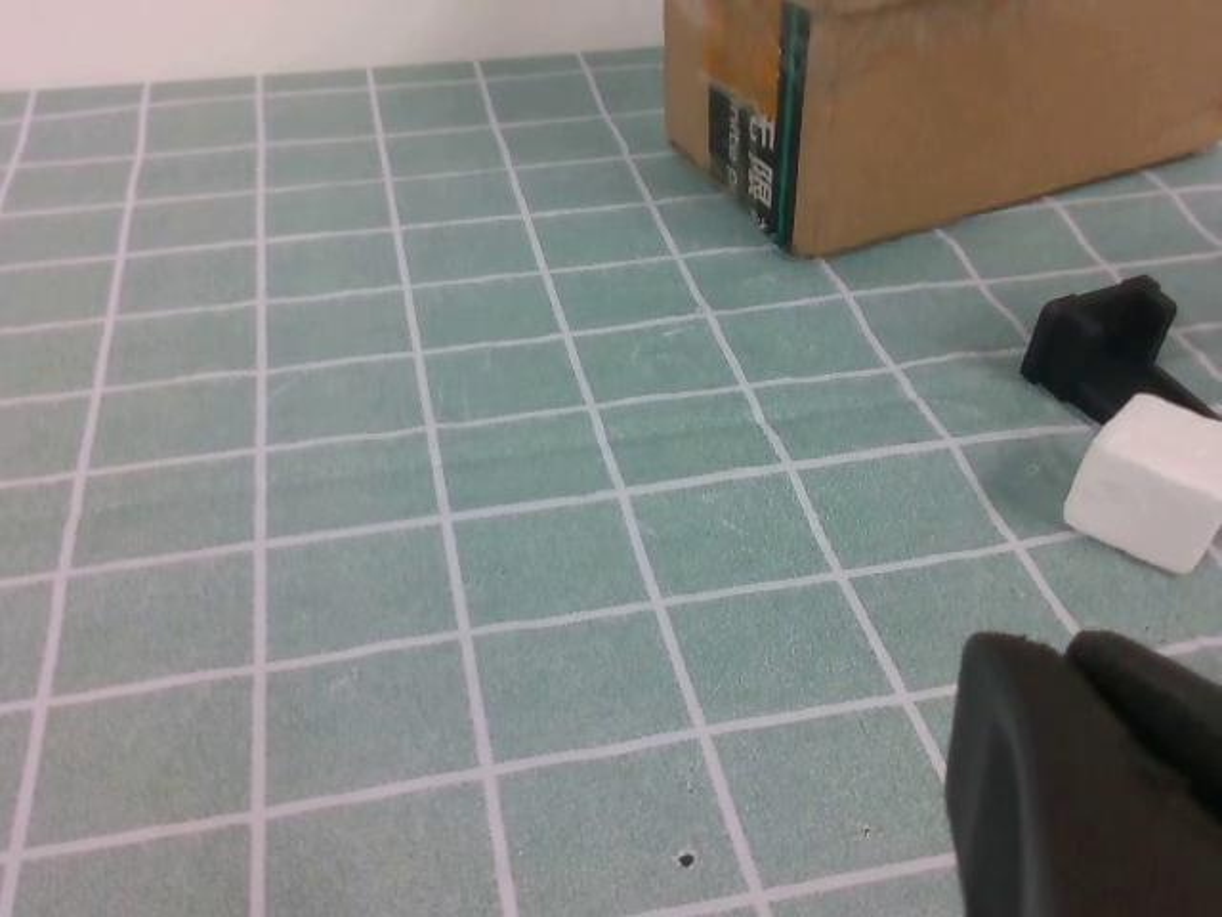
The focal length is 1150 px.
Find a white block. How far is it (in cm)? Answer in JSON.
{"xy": [1148, 486], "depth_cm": 28.6}
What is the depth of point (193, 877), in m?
0.234
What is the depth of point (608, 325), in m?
0.378
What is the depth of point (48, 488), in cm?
31.9
